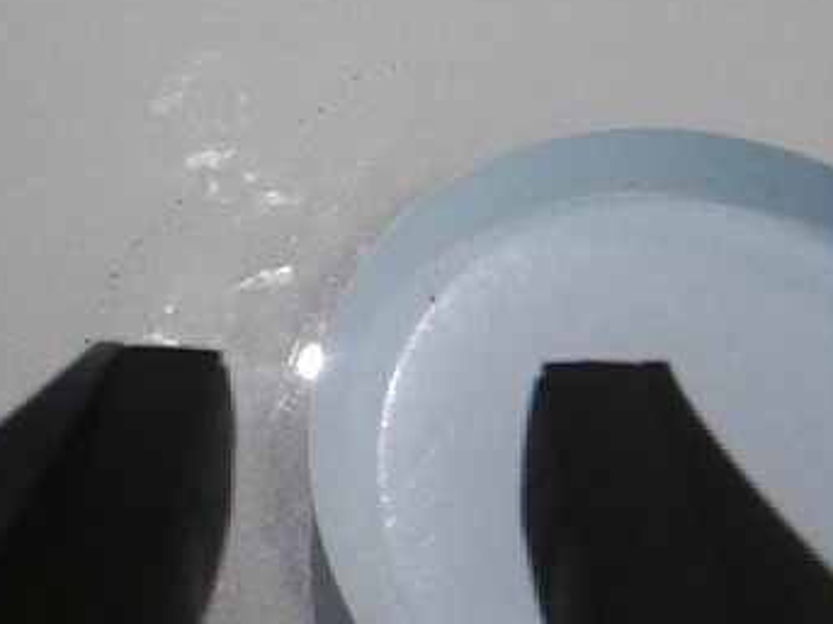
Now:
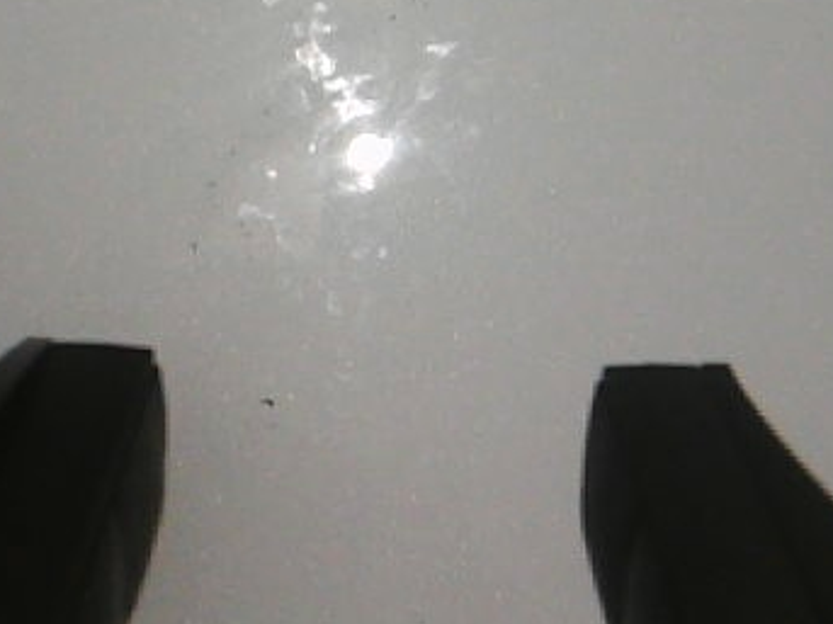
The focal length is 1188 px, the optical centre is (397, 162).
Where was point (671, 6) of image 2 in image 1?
[613, 108]
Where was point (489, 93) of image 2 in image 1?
[422, 188]
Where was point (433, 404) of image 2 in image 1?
[349, 513]
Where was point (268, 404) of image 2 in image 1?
hidden
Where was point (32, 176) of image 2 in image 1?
out of view
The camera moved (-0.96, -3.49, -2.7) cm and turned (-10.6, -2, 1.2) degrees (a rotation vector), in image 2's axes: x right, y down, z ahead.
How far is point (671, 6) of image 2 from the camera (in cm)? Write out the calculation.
Match in image 1: (613, 108)
Lens distortion: small
Corrected for the turn = (613, 108) rotated by (10.6, 2, -1.2) degrees = (659, -123)
Shift in y = -123 - 6 = -129 px
Pixels from centre = -123 - 162 = -285 px
Depth = (focal length × move down - pixels from centre × move ahead) / shift = (1188 × (-3.49) - (-285) × (-2.7)) / (-129) = (-4146.12 - 769.5) / (-129) = -4915.62 / (-129) = 38.1 cm
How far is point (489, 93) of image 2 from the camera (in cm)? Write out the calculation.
Match in image 1: (422, 188)
Lens distortion: small
Corrected for the turn = (422, 188) rotated by (10.6, 2, -1.2) degrees = (462, -35)
Shift in y = -35 - 93 = -128 px
Pixels from centre = -35 - 162 = -197 px
Depth = (focal length × move down - pixels from centre × move ahead) / shift = (1188 × (-3.49) - (-197) × (-2.7)) / (-128) = (-4146.12 - 531.9) / (-128) = -4678.02 / (-128) = 36.5 cm
